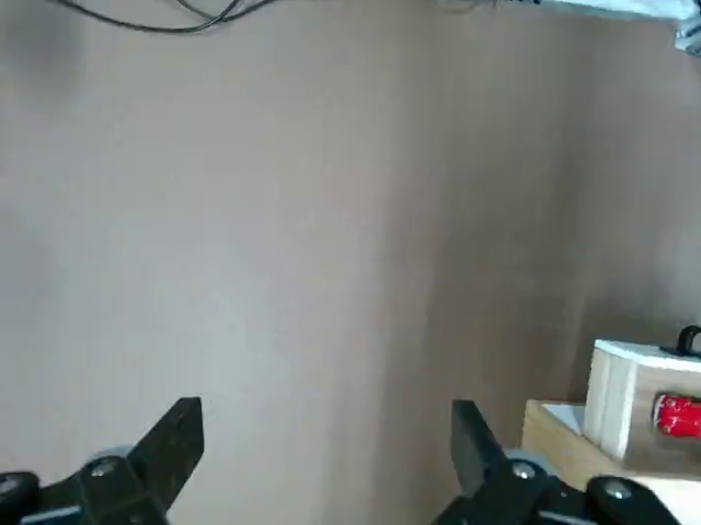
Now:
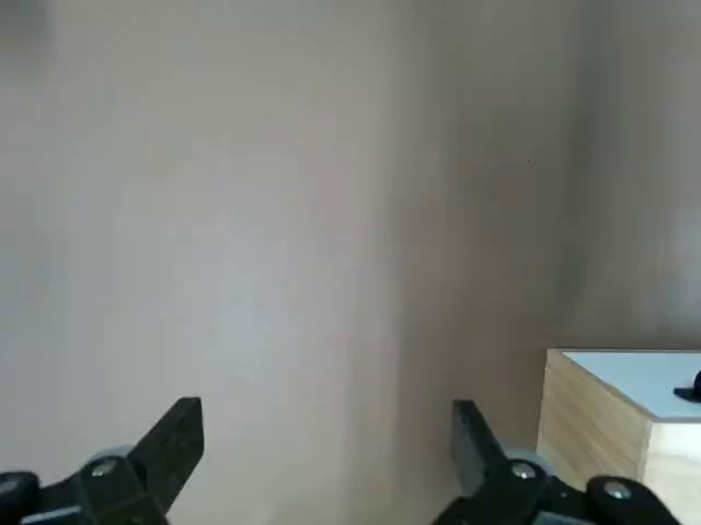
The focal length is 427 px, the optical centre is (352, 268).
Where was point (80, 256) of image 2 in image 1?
[78, 279]
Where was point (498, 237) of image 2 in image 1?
[483, 288]
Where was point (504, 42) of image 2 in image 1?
[494, 110]
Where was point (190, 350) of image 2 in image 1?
[175, 379]
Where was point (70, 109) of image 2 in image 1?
[87, 141]
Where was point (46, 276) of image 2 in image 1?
[42, 296]
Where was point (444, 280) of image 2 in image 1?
[429, 326]
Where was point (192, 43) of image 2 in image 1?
[208, 90]
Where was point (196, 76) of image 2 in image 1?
[209, 119]
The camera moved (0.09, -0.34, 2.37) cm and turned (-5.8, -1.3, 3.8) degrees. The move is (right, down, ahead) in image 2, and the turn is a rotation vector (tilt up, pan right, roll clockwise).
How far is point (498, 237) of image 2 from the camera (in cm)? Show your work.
In image 1: (483, 288)
Lens distortion: small
Corrected for the turn = (483, 288) rotated by (5.8, 1.3, -3.8) degrees = (493, 236)
Disparity in x = 493 - 498 = -5 px, too small to triangulate
Depth ≈ 58.0 cm
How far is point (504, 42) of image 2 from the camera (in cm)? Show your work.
In image 1: (494, 110)
Lens distortion: small
Corrected for the turn = (494, 110) rotated by (5.8, 1.3, -3.8) degrees = (499, 47)
Disparity in x = 499 - 504 = -5 px, too small to triangulate
Depth ≈ 53.9 cm
